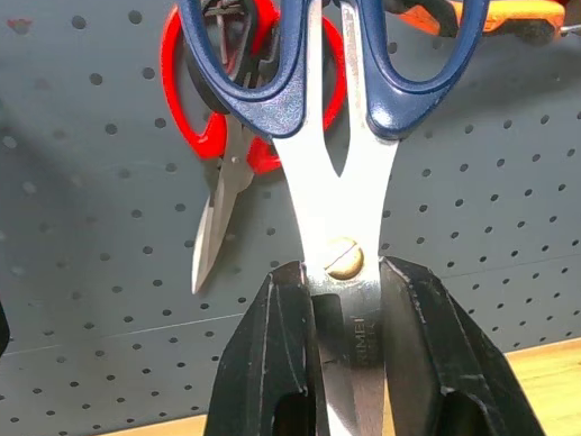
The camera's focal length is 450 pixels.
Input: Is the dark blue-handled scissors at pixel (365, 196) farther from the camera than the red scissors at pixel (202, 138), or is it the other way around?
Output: red scissors
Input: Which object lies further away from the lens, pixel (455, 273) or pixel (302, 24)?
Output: pixel (455, 273)
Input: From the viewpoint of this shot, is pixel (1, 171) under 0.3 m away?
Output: yes
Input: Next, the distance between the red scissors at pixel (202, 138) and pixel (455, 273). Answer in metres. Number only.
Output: 0.20
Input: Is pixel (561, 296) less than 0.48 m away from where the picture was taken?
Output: yes
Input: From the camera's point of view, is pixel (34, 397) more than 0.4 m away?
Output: no
